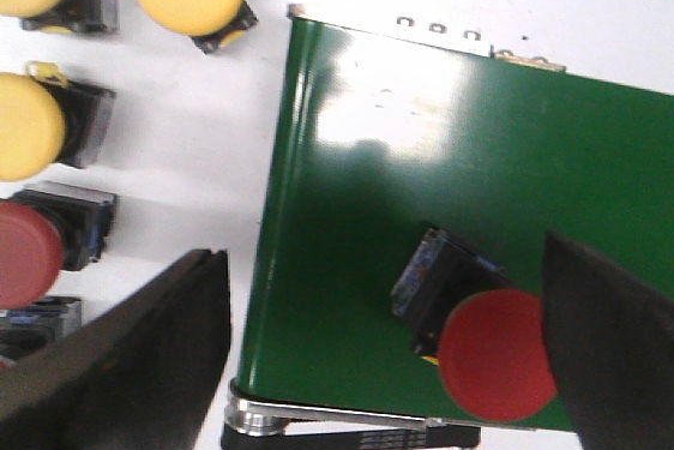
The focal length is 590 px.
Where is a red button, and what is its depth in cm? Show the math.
Location: (30, 241)
Opposite edges: (32, 209), (32, 301)
Size in pixels = 301 - 209 = 92 px
True size ≈ 3.3 cm
Depth = focal length × true size / size in pixels = 590 × 3.3 / 92 = 21.2 cm
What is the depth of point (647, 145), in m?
0.247
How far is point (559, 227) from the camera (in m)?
0.245
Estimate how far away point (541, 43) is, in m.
0.305
